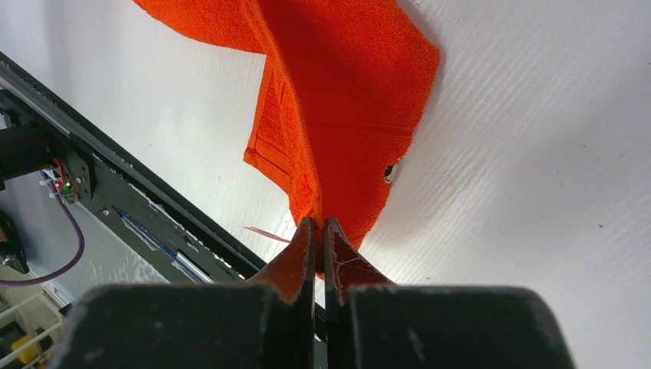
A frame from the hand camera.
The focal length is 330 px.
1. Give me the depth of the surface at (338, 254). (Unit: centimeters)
The camera is separated from the surface at (338, 254) by 9.9 centimeters.
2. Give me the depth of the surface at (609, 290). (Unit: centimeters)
The camera is separated from the surface at (609, 290) by 18.8 centimeters.
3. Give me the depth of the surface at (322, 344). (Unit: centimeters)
The camera is separated from the surface at (322, 344) by 10.4 centimeters.
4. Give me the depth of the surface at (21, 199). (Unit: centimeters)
The camera is separated from the surface at (21, 199) by 62.1 centimeters.
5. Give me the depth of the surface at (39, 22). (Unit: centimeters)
The camera is separated from the surface at (39, 22) by 36.1 centimeters.
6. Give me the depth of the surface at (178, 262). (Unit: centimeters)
The camera is separated from the surface at (178, 262) by 41.5 centimeters.
